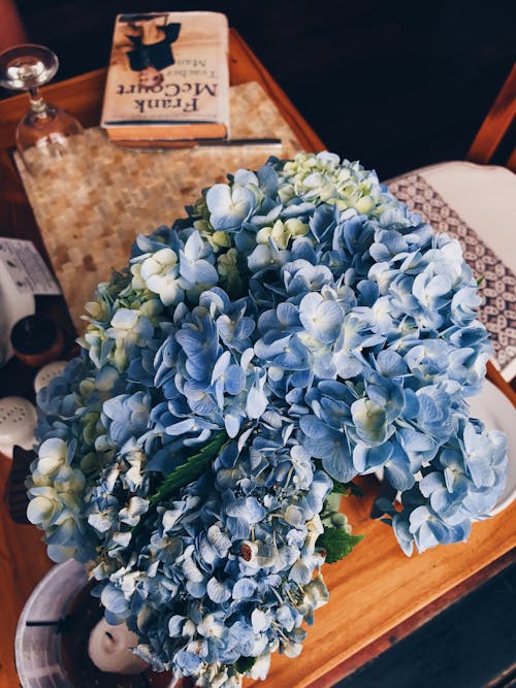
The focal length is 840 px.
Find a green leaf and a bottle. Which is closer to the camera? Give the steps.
Green leaf: at (189, 469), depth ≈ 61.6 cm
Bottle: at (36, 340), depth ≈ 88.0 cm
Comparison: 61.6 < 88.0
Closer to the camera: green leaf
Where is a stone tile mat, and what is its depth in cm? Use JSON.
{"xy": [136, 192], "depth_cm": 98.6}
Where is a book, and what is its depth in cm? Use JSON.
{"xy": [167, 78], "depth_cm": 103.0}
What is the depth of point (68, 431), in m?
0.661
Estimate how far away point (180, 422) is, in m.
0.607
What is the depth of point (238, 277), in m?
0.674
